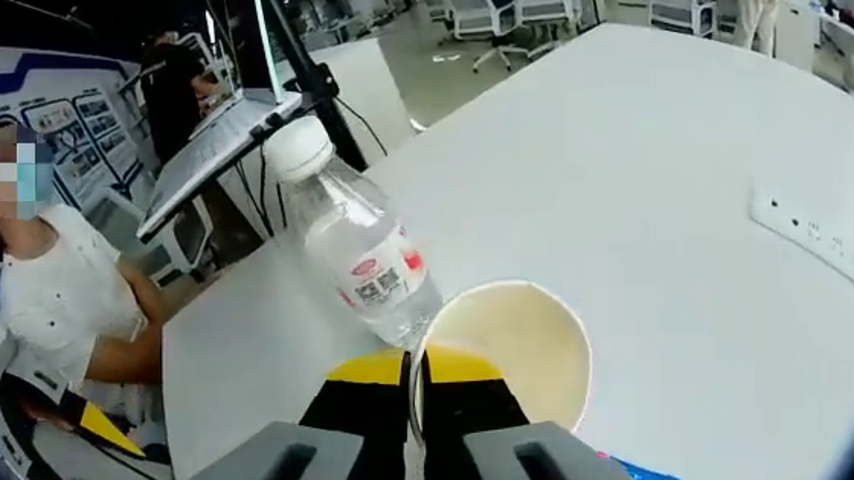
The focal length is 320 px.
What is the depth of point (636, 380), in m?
0.139
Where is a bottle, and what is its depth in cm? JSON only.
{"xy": [351, 232], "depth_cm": 15.4}
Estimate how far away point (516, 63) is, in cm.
260.3
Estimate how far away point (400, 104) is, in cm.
187.9
